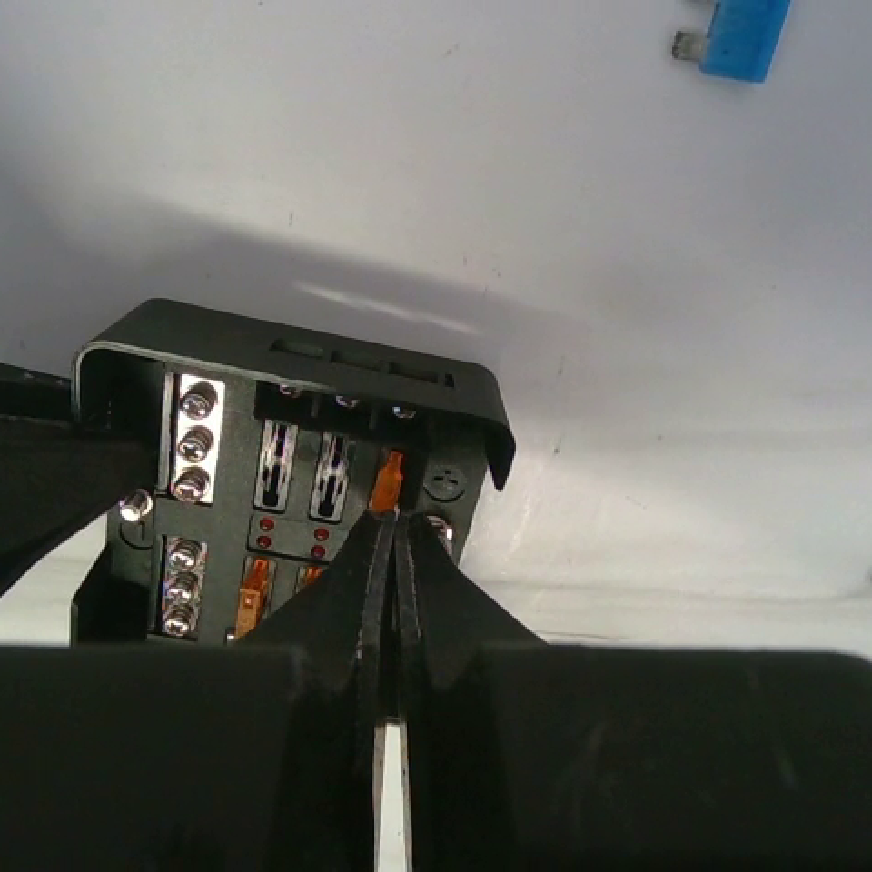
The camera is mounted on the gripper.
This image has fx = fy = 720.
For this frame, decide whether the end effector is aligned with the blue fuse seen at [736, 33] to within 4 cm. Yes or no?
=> No
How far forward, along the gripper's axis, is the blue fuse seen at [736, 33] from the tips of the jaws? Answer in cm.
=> 6.3 cm more.
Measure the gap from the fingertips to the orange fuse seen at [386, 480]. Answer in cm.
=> About 1.0 cm from the orange fuse seen at [386, 480].
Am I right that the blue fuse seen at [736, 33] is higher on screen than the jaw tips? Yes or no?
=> Yes.
